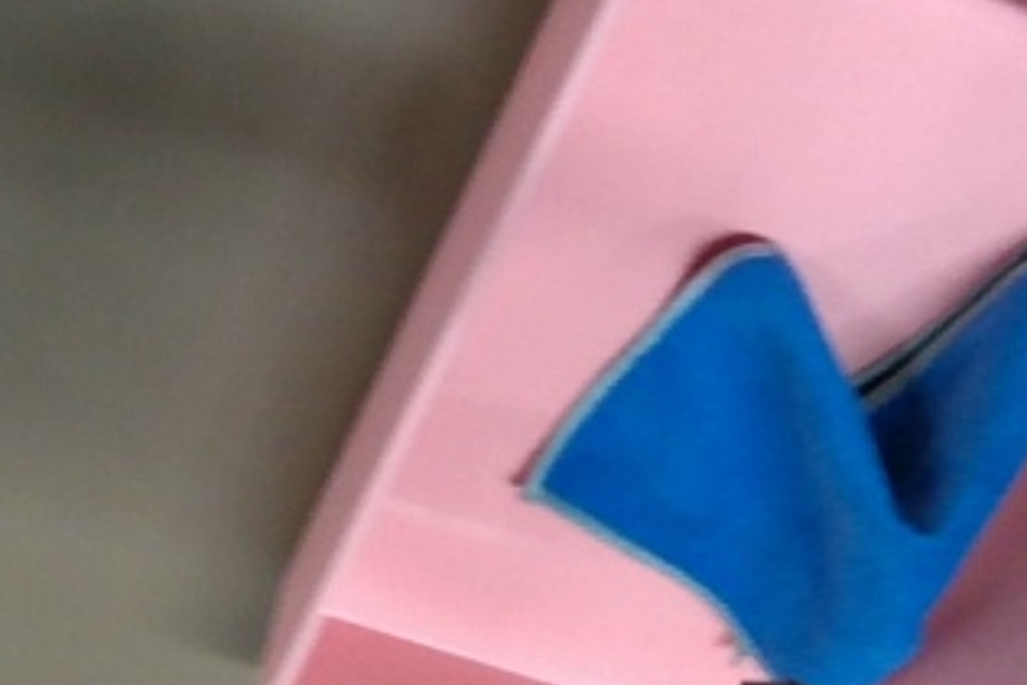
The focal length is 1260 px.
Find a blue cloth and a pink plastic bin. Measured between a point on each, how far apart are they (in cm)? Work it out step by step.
Blue cloth: pixel (820, 501), depth ~ 38.6 cm
Pink plastic bin: pixel (791, 53), depth ~ 38.1 cm
Difference across the image ~ 13.8 cm
Depth difference = 38.6 - 38.1 = 0.5 cm
Distance = sqrt(difference across the image**2 + depth difference**2) = sqrt(13.8**2 + 0.5**2) = 13.8 cm
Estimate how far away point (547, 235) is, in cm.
40.5
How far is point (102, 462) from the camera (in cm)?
43.8
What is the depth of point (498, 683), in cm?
47.3
